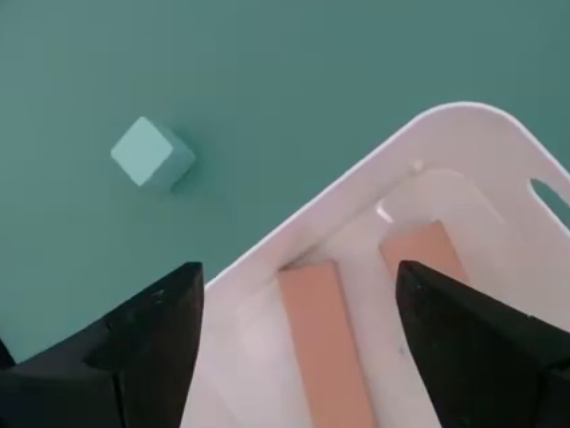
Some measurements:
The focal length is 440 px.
lens-to-mint cube near <152, 154> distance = 23.4 centimeters
the spot at pixel <404, 208> camera distance = 23.1 centimeters
the spot at pixel <449, 259> distance from viewpoint = 19.3 centimeters
the spot at pixel <339, 408> vs the spot at pixel <71, 57> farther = the spot at pixel <71, 57>
distance from camera to the spot at pixel <449, 385> = 8.5 centimeters
